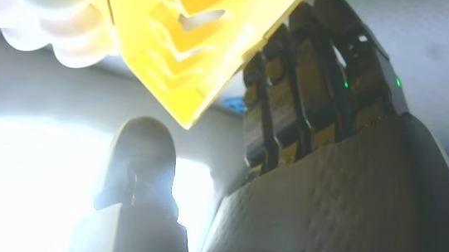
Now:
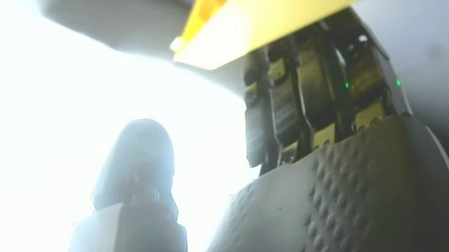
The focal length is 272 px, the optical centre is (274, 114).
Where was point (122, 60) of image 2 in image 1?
out of view
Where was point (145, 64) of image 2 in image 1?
[27, 126]
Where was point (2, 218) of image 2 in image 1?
out of view
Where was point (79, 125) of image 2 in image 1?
out of view
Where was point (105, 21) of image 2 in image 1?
out of view
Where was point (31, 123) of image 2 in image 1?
out of view
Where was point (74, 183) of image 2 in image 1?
out of view
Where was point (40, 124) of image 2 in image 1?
out of view
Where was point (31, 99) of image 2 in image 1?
out of view
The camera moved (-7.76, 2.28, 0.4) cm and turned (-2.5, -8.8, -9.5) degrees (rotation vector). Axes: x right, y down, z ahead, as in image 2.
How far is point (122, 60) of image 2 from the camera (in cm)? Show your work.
Match in image 1: out of view, so can't triangulate
Depth by eye ≈ 38.9 cm
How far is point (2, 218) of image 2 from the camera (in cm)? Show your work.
Match in image 1: out of view, so can't triangulate
Depth by eye ≈ 35.2 cm
